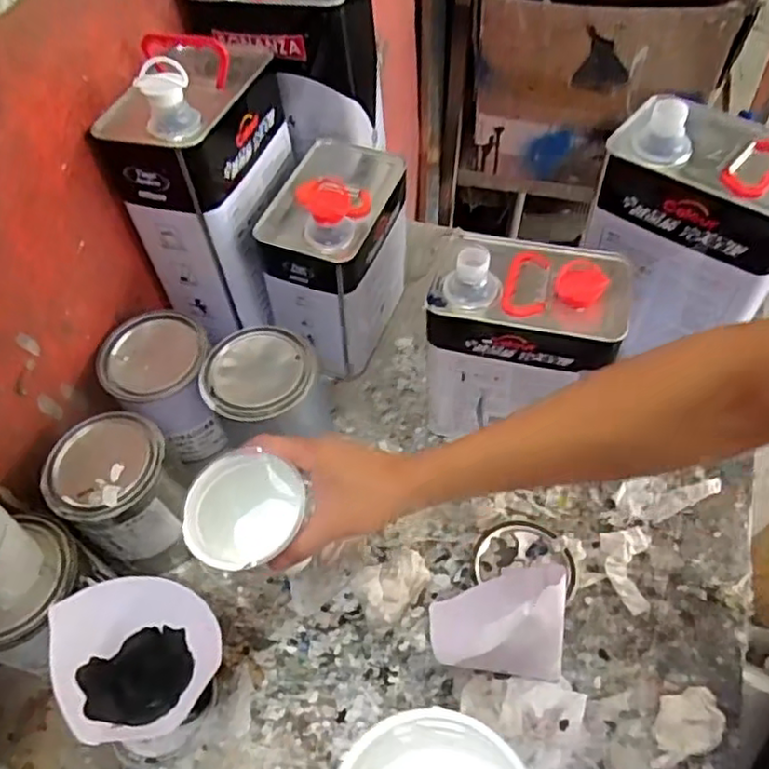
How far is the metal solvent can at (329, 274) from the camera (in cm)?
71.7
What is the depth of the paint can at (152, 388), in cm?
67.6
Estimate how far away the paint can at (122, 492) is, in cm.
61.3
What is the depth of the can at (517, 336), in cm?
63.7
